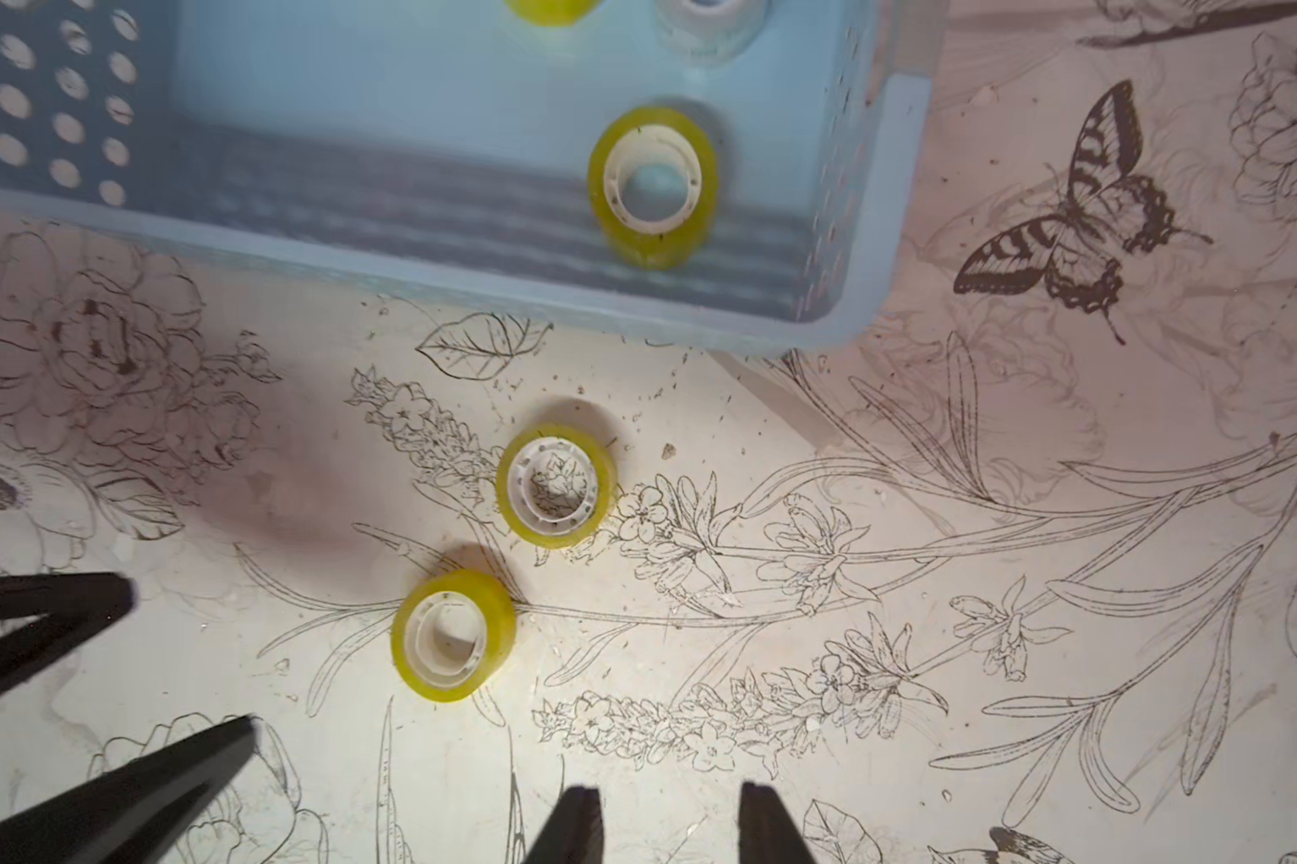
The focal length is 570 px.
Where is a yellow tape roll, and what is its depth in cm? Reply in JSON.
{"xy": [651, 135], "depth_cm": 20.8}
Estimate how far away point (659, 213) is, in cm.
22.5
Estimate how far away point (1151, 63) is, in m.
0.211
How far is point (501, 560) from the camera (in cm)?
24.3
